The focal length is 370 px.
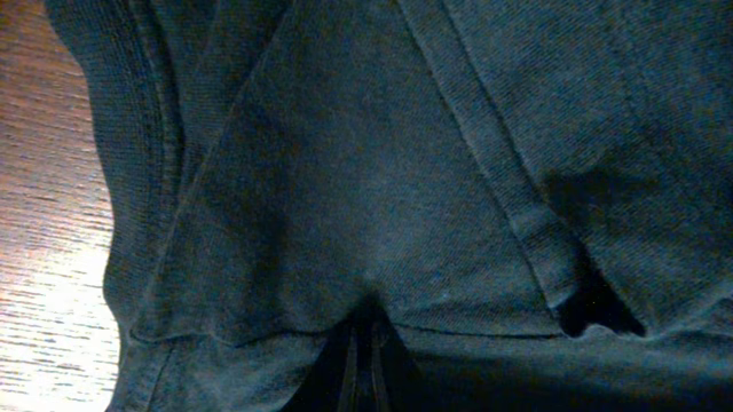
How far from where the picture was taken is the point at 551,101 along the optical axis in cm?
8.3

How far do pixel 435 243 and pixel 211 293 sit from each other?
0.06 meters

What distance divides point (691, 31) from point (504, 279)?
66 millimetres

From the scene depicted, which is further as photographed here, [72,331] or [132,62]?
[72,331]

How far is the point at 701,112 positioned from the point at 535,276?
5.2 cm

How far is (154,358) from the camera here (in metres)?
0.10

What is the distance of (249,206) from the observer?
0.09 metres

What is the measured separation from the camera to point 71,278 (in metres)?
0.10

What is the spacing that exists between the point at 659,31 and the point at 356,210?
75mm

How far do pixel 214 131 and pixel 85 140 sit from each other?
0.03 m

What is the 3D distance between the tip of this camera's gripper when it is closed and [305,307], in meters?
0.02

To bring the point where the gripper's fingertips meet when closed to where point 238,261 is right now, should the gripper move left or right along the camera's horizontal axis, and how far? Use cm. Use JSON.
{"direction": "left", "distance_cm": 3.1}

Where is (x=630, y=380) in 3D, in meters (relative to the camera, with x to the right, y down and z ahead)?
(0.078, 0.052, 0.109)

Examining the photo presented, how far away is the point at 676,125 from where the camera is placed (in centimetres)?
8.5

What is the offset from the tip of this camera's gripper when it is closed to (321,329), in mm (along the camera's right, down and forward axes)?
(-11, -1, 5)

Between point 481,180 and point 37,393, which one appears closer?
point 481,180

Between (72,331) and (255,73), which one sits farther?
(72,331)

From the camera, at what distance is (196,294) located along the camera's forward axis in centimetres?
9.6

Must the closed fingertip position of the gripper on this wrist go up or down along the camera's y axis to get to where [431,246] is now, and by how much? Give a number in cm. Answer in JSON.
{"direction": "up", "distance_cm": 2.4}

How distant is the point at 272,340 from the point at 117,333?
0.04 metres

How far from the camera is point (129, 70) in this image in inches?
3.01

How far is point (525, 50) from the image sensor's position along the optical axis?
0.08 meters

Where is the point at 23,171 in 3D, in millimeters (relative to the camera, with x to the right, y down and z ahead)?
(-80, -8, 86)

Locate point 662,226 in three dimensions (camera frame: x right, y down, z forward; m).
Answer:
(0.072, 0.005, 0.089)

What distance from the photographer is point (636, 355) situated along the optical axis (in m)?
0.10
